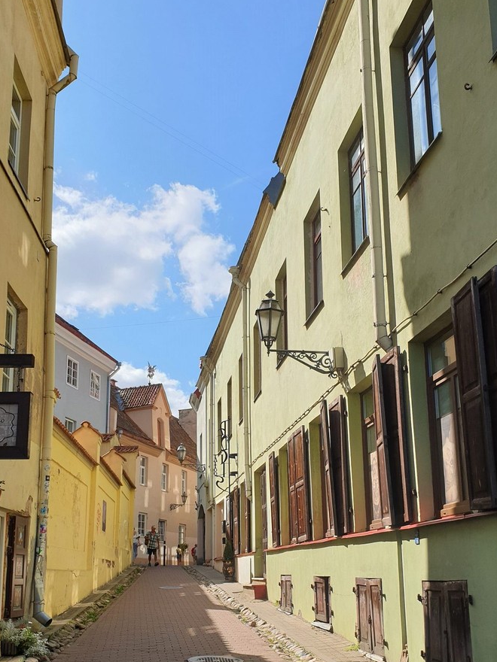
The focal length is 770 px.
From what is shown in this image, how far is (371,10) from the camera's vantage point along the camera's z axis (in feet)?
31.8

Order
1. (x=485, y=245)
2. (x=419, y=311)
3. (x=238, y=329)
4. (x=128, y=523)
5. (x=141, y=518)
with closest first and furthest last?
(x=485, y=245) < (x=419, y=311) < (x=238, y=329) < (x=128, y=523) < (x=141, y=518)

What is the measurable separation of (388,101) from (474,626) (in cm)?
570

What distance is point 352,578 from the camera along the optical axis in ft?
31.3

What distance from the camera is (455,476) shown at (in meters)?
7.02

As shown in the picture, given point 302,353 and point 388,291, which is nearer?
point 388,291

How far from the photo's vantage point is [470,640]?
6.14 m

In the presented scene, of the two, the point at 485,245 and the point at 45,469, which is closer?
the point at 485,245

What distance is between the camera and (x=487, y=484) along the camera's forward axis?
18.9 ft

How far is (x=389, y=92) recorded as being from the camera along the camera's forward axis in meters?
8.93

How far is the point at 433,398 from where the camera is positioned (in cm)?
763

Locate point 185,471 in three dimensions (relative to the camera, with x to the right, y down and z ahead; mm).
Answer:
(-3936, 8808, 47729)

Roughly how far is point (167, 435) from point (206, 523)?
1578cm

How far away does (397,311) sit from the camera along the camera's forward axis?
8214mm

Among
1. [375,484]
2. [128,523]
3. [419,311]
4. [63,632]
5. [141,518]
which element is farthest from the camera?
[141,518]

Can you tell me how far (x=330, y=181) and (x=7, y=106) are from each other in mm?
4623

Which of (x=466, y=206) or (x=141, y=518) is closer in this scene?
(x=466, y=206)

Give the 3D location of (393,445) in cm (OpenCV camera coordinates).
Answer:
(150, 120, 804)

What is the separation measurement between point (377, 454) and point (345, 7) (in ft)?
20.7

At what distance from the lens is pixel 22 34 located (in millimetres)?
10806

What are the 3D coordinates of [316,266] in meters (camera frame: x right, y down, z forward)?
(1.11, -1.04, 12.83)

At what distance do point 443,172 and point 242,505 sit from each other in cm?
1467

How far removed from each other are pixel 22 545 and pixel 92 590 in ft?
27.6
